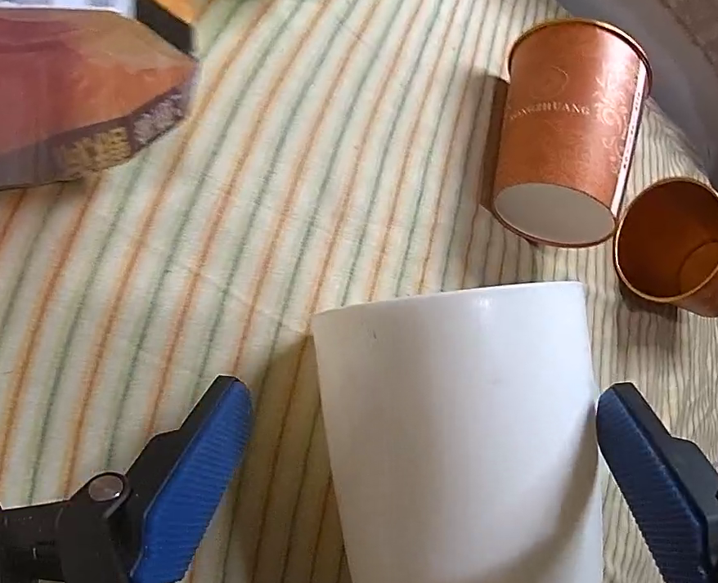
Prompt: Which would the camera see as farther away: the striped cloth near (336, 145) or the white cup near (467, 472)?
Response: In terms of distance to the camera, between the striped cloth near (336, 145) and the white cup near (467, 472) the larger belongs to the striped cloth.

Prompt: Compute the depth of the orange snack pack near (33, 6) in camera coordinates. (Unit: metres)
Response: Measured from the camera, the orange snack pack near (33, 6) is 0.050 m away.

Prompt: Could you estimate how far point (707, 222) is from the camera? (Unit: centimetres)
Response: Measured from the camera, point (707, 222) is 22.6 cm away.

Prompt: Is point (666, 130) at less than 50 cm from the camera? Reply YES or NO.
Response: YES

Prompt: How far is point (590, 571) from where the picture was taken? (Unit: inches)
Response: The camera sees point (590, 571) at a depth of 4.0 in.

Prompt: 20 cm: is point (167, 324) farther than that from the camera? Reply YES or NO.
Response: NO

